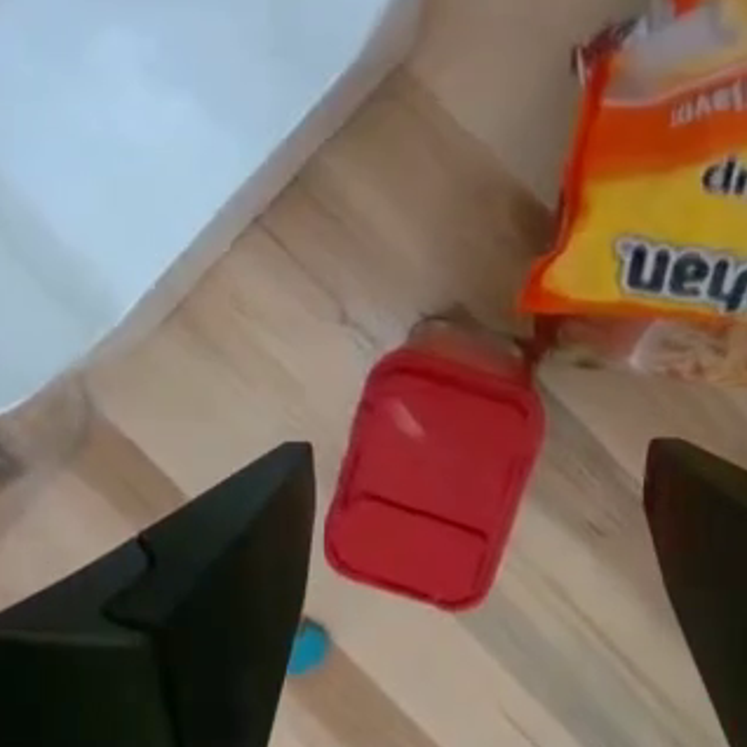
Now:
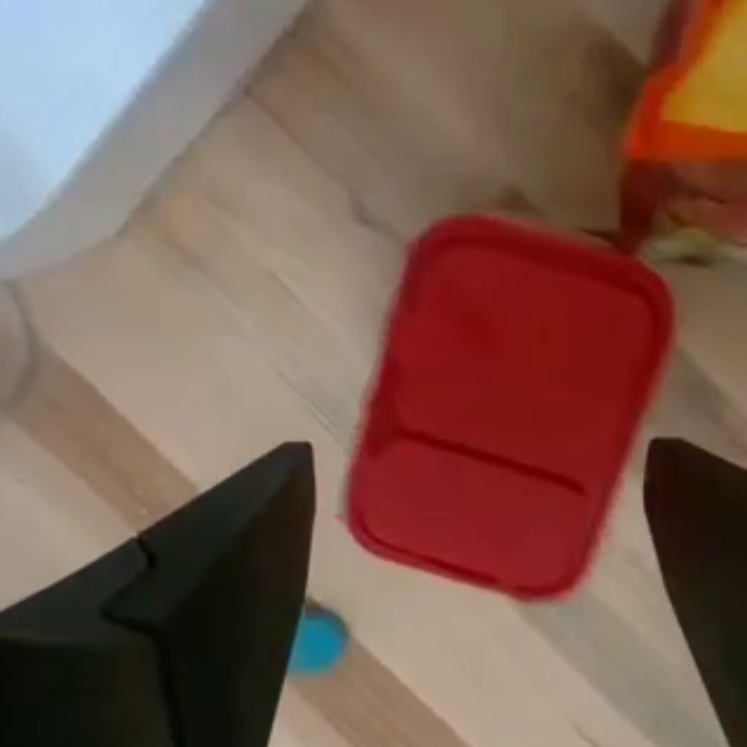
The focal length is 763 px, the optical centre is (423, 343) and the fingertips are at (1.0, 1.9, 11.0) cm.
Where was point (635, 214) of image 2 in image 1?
[543, 331]
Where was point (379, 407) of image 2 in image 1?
[347, 478]
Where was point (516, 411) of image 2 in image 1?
[440, 483]
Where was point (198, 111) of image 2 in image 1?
[226, 240]
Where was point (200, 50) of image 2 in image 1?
[239, 205]
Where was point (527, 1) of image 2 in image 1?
[466, 166]
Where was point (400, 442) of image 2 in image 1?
[362, 501]
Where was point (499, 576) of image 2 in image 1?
[431, 593]
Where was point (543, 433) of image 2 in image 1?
[459, 498]
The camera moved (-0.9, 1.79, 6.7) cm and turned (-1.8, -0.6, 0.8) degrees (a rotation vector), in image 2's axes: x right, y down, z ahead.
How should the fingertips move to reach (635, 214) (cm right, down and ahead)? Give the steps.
In image 1: (543, 331)
Lens distortion: small
Corrected for the turn = (543, 331) rotated by (1.8, 0.6, -0.8) degrees = (551, 305)
Shift in y = 305 − 214 = 91 px
Pixels from centre = 305 − 343 = -38 px
Depth = (focal length × move down − pixels from centre × move ahead) / shift = (763 × 1.79 − (-38) × 6.7) / 91 = (1365.77 − (-254.6)) / 91 = 1620.37 / 91 = 17.8 cm
Right of the camera = (x − centre x) × depth / focal length = (635 − 423) × 17.8 / 763 = 4.9 cm
Down from the camera = (y − centre y) × depth / focal length = (214 − 343) × 17.8 / 763 = -3.0 cm
From the fingertips = (right, down, depth) − fingertips = (4.9, -3.0, 17.8) − (1.0, 1.9, 11.0) = (3.9, -4.9, 6.8) cm
Would closing now pinch that exact spot? no
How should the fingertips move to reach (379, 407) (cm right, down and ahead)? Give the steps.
In image 1: (347, 478)
Lens distortion: small
Corrected for the turn = (347, 478) rotated by (1.8, 0.6, -0.8) degrees = (357, 454)
Shift in y = 454 − 407 = 47 px
Pixels from centre = 454 − 343 = 111 px
Depth = (focal length × move down − pixels from centre × move ahead) / shift = (763 × 1.79 − 111 × 6.7) / 47 = (1365.77 − 743.7) / 47 = 622.07 / 47 = 13.2 cm
Right of the camera = (x − centre x) × depth / focal length = (379 − 423) × 13.2 / 763 = -0.8 cm
Down from the camera = (y − centre y) × depth / focal length = (407 − 343) × 13.2 / 763 = 1.1 cm
From the fingertips = (right, down, depth) − fingertips = (-0.8, 1.1, 13.2) − (1.0, 1.9, 11.0) = (-1.8, -0.8, 2.2) cm
Would closing now pinch that exact spot? no
